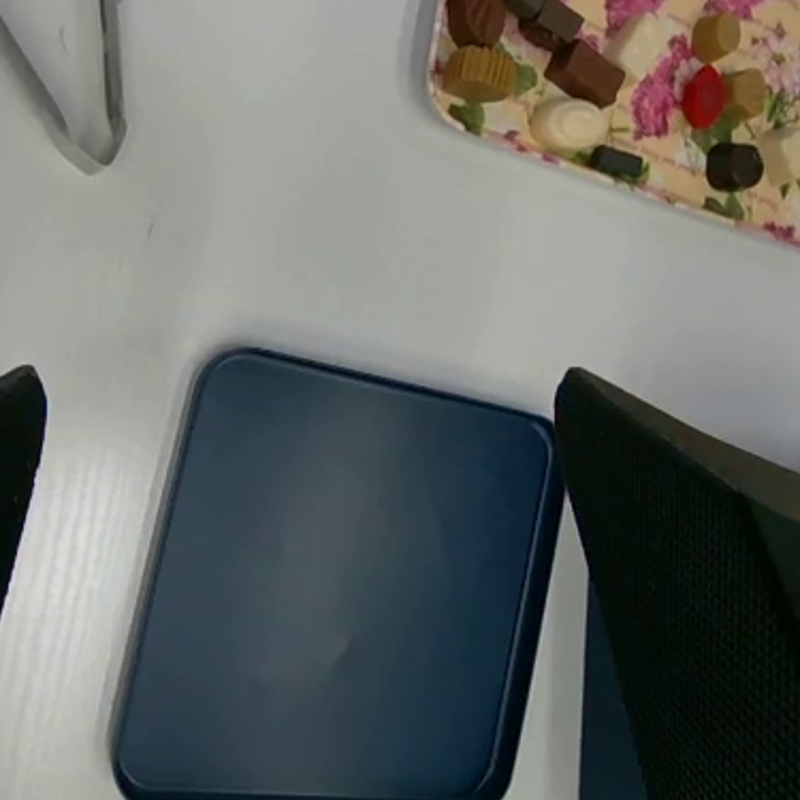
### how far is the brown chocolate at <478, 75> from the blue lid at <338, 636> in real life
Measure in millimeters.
about 252 millimeters

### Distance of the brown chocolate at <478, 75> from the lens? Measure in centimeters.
about 36.7 centimeters

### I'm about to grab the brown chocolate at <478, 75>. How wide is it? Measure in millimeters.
about 31 millimeters

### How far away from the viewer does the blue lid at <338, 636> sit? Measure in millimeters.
about 361 millimeters

